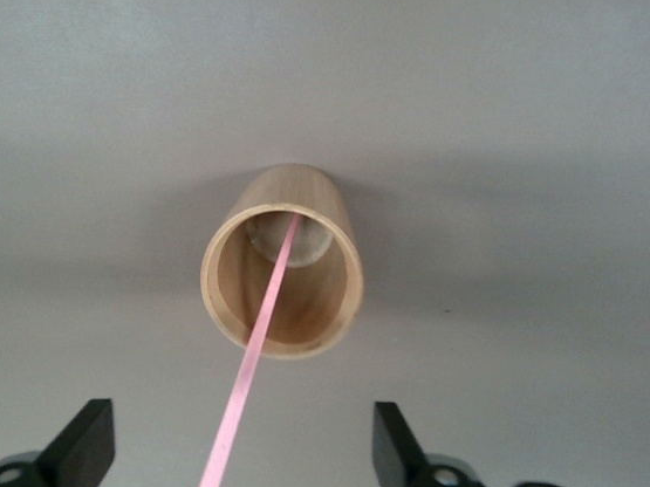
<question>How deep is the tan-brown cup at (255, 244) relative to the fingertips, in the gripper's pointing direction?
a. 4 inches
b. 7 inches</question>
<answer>b</answer>
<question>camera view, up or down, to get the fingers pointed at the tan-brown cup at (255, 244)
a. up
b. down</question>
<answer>a</answer>
